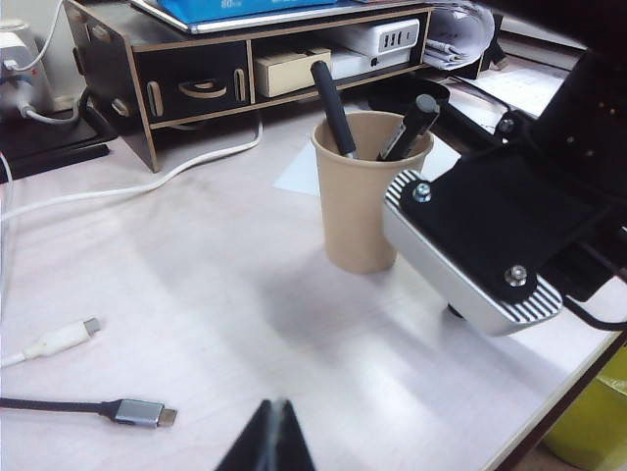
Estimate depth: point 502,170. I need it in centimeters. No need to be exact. 18 cm
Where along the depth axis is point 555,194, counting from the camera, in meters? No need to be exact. 0.17 m
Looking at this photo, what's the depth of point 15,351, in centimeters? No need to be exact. 25 cm
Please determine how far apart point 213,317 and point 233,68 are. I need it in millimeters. 244 mm
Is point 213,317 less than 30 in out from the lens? yes
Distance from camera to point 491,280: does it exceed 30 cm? no
